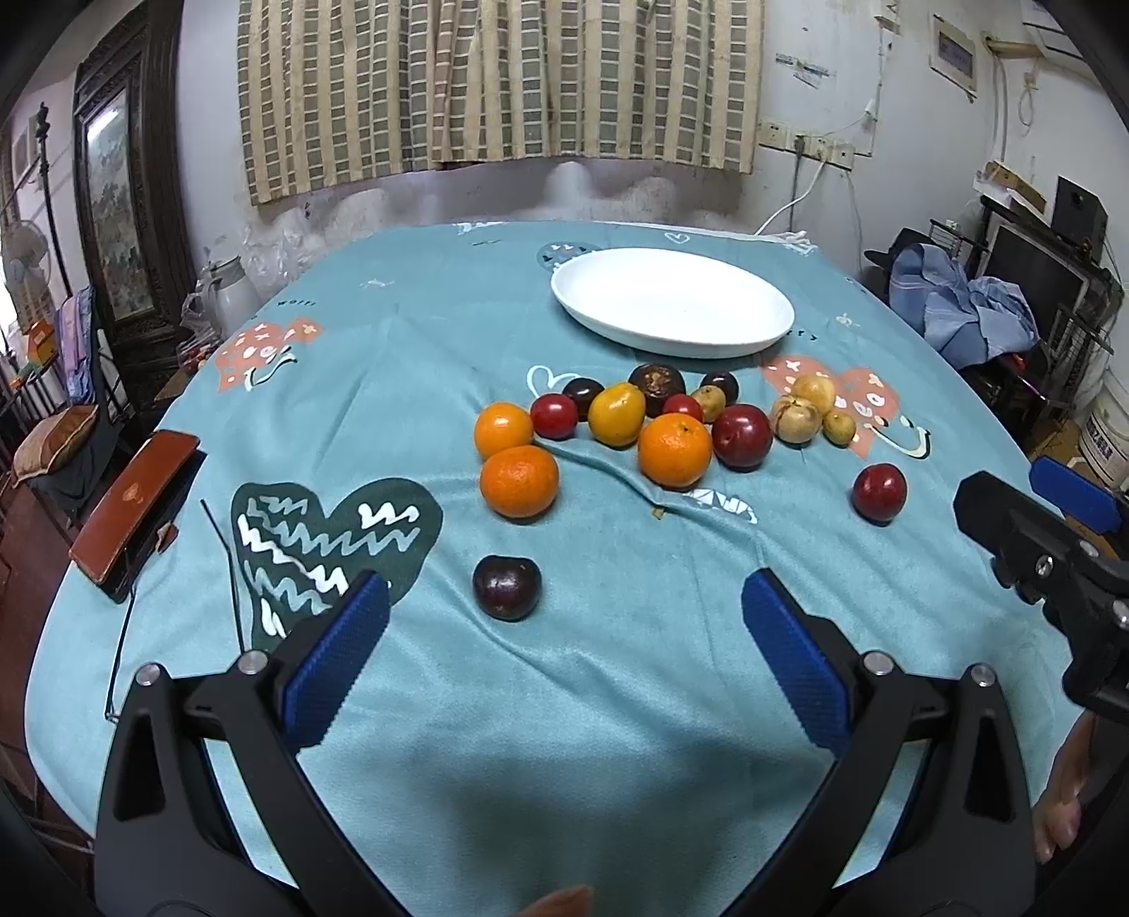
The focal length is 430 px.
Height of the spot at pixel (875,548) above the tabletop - 0.0 inches.
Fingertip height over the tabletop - 3.1 inches.
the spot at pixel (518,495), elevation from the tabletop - 0.7 inches.
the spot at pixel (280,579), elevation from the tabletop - 0.6 inches.
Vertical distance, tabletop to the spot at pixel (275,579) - 0.7 inches.
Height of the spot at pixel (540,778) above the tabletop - 0.0 inches.
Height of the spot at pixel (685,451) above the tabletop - 1.0 inches.
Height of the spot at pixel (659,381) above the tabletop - 0.7 inches.
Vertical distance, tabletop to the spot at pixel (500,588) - 0.7 inches.
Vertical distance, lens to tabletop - 7.6 inches.
